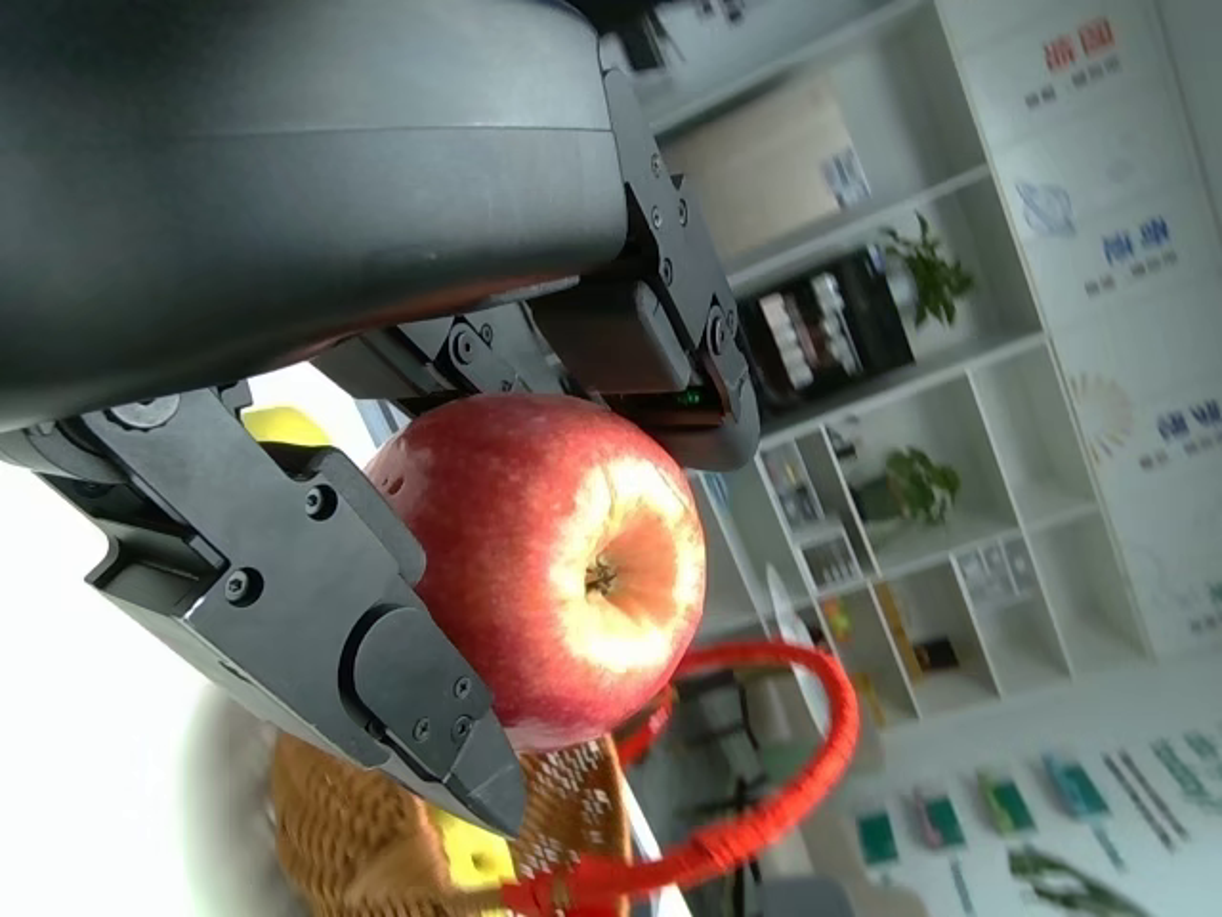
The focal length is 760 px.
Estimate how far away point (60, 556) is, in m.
0.26
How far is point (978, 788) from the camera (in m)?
3.25
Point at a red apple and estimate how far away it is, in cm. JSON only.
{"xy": [554, 520], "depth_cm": 12.7}
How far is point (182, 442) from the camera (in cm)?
7.6
